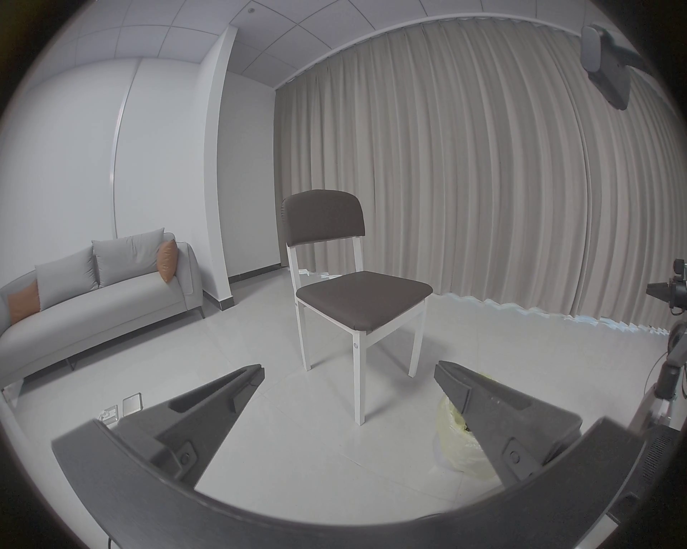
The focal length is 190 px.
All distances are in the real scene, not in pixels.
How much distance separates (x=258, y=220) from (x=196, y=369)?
6.811 ft

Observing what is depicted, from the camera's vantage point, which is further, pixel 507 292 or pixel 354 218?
pixel 507 292

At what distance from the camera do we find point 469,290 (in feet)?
4.71

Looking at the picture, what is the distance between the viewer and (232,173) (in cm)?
191.7

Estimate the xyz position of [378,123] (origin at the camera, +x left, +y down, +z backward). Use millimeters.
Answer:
(-335, -1477, -1457)

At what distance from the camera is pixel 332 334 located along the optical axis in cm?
112.1

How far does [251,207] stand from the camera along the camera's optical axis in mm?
2235

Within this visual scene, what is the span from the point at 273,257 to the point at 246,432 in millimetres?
2442

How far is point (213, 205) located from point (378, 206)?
4.880ft

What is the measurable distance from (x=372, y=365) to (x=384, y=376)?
0.09m

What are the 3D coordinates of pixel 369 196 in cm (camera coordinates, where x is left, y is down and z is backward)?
(-25.7, -81.1, -177.5)

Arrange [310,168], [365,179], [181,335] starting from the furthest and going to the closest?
[310,168]
[365,179]
[181,335]

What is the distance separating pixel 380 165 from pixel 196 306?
202.8 centimetres

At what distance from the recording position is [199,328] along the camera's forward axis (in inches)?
45.34

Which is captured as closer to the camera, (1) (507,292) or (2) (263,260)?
(1) (507,292)

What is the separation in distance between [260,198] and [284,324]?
1923 mm

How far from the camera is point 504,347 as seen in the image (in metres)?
0.82

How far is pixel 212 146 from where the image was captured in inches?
43.95

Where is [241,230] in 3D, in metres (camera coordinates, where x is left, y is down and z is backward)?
(1.330, -0.599, -2.189)

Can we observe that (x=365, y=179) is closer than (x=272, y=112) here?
Yes

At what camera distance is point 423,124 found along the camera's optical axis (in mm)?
1266

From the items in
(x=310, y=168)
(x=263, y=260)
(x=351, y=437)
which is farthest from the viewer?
(x=263, y=260)

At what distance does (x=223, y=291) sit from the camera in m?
1.45
